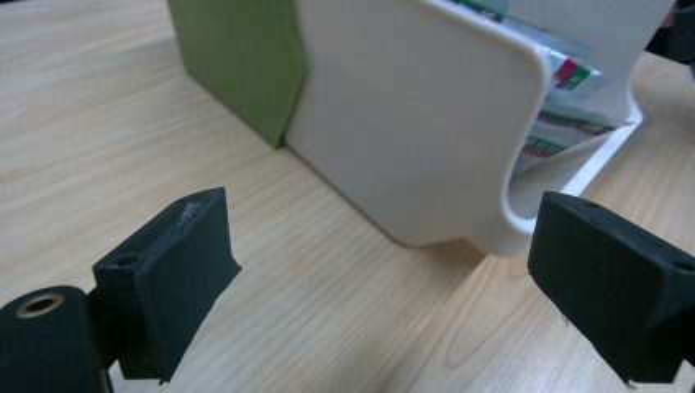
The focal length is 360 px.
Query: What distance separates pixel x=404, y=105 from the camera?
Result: 13.1 cm
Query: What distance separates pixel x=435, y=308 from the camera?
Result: 15.8 cm
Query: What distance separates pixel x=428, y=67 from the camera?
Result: 11.4 cm
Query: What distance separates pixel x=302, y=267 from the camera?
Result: 16.7 cm
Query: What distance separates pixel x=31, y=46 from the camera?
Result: 28.1 cm
